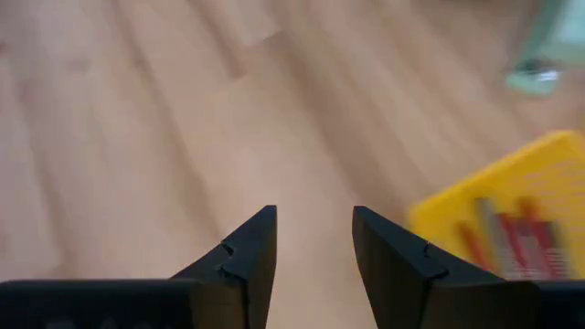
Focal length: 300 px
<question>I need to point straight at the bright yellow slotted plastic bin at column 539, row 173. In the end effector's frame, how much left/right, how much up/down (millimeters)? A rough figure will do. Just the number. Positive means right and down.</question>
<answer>162, 21</answer>
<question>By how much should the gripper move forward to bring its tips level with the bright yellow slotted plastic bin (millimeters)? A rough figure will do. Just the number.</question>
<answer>96</answer>
